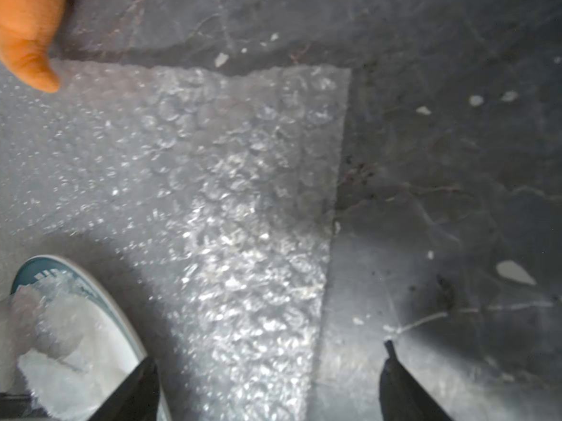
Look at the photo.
left or right from the gripper to the bubble wrap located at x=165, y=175	Left
axial distance tip to the bubble wrap	84mm
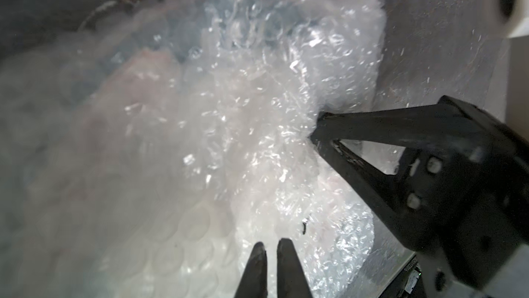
left or right from the gripper to the bubble wrap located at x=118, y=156	Left
axial distance tip to the bubble wrap	12mm
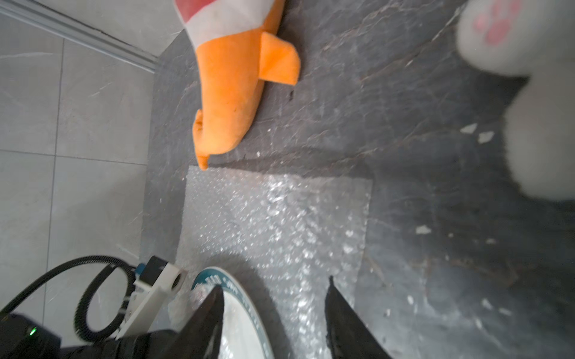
axial distance tip to the bubble wrap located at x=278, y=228	90mm
